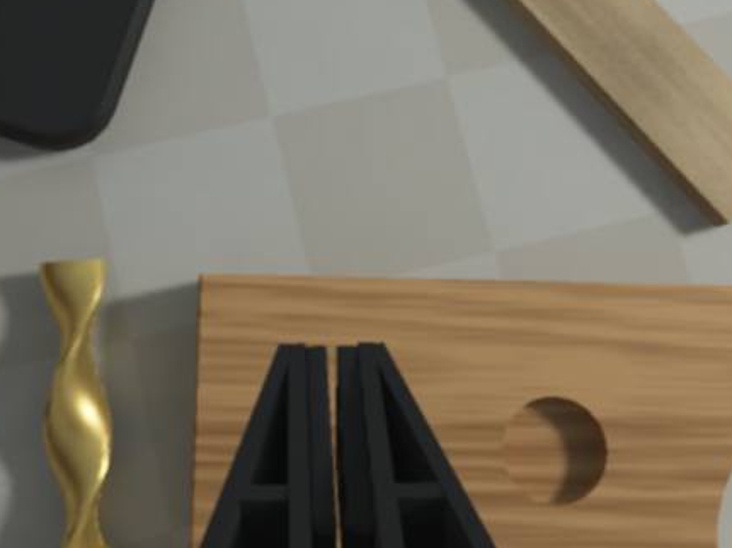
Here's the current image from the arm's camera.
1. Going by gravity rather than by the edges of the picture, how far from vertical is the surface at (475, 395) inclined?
approximately 90 deg
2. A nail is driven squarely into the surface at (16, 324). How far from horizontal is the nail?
approximately 90 deg
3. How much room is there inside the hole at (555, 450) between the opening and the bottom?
approximately 0.5 cm
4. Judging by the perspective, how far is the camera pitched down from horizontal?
approximately 82 deg
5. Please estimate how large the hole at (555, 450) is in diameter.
approximately 1.7 cm
